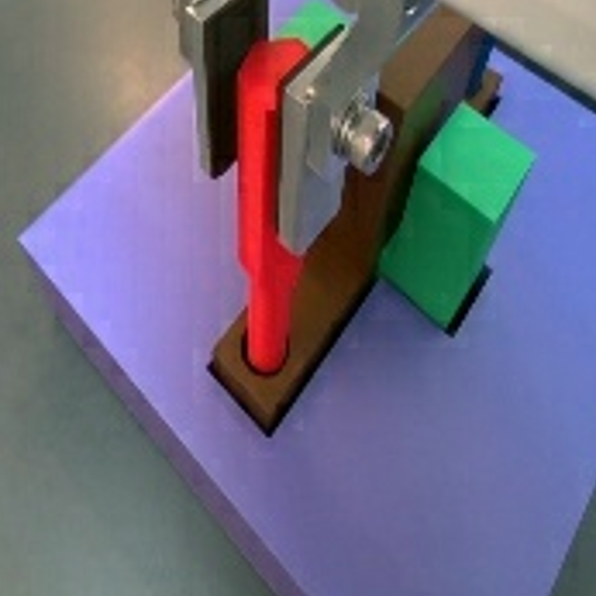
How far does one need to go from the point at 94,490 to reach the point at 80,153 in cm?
16.2

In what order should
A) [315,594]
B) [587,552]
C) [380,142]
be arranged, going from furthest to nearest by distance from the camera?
[587,552] → [315,594] → [380,142]

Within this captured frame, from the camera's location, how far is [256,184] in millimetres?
148

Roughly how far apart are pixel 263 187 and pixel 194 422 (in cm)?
8.8

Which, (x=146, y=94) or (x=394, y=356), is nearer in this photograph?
(x=394, y=356)

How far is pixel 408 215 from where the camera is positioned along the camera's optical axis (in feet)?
0.686

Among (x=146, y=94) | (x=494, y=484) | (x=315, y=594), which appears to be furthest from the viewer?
(x=146, y=94)

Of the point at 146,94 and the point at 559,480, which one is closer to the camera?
the point at 559,480

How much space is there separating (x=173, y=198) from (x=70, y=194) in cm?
4.9

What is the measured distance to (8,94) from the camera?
337mm

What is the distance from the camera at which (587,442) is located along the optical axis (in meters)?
0.216

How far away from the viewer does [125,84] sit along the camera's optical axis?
34.7 centimetres

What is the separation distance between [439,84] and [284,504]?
12.2 cm

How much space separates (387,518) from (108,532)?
0.127m

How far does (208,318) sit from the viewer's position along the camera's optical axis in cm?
22.4

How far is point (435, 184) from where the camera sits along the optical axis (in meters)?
0.193

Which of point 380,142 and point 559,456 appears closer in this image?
point 380,142

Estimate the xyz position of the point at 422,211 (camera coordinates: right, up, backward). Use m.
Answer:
(0.045, 0.024, -0.204)

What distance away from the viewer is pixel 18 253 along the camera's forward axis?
11.45 inches

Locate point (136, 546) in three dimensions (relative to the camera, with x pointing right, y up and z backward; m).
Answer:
(-0.073, -0.084, -0.237)

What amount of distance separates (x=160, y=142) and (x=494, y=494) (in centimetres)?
18.7

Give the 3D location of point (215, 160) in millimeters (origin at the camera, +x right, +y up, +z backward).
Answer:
(-24, 30, -153)

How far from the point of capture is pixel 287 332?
201 mm
